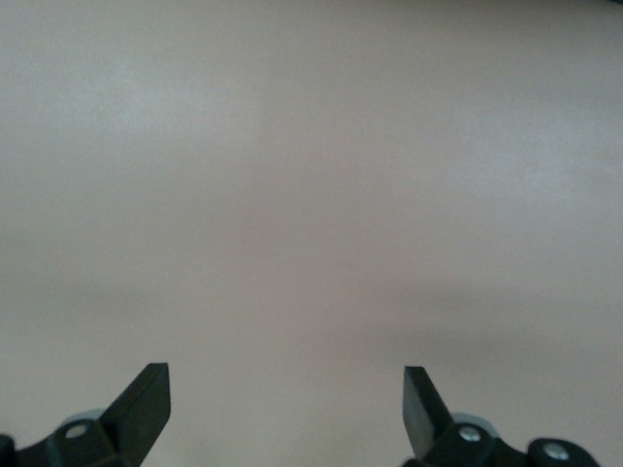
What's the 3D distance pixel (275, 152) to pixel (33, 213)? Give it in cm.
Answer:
roughly 36.3 cm
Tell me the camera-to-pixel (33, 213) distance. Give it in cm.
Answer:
roughly 57.7 cm
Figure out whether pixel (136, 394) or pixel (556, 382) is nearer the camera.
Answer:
pixel (136, 394)
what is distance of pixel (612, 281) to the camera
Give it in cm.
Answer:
roughly 59.3 cm
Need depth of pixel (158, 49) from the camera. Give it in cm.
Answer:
roughly 54.6 cm
